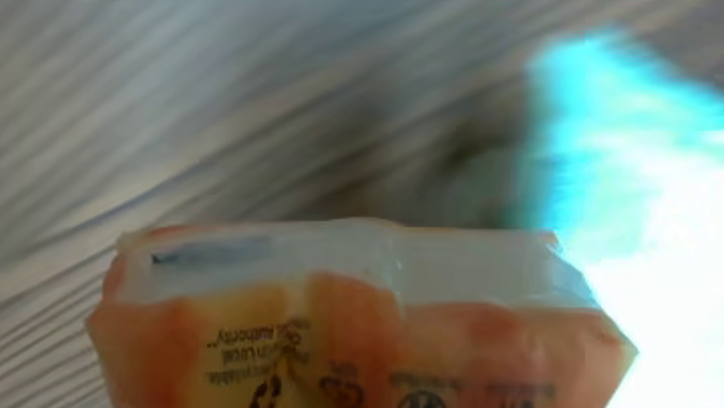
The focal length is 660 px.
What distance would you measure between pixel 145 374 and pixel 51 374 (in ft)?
0.680

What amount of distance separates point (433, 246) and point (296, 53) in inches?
5.92

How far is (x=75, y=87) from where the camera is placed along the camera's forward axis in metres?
0.214

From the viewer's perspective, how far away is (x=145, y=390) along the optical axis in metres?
0.059

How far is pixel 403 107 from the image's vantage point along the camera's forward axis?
225 mm

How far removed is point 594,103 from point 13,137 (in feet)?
0.649

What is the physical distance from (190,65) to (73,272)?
0.279 ft

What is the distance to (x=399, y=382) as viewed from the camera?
6.2 centimetres

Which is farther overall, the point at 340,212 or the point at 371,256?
the point at 340,212

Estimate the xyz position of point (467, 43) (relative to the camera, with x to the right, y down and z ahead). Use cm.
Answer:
(3.5, -5.3, 22.2)

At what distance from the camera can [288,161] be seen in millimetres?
226

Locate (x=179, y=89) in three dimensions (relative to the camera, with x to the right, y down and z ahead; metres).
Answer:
(-0.061, -0.038, 0.217)

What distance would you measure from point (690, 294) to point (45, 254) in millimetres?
229

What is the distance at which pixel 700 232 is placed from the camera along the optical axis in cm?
22.5

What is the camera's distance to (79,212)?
8.79 inches

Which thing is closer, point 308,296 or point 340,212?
point 308,296

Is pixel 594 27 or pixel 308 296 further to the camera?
pixel 594 27

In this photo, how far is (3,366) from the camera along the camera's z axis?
0.234 metres

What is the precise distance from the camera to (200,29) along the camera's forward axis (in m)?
0.213

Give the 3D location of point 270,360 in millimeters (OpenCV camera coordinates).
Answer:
(-9, 15, 63)
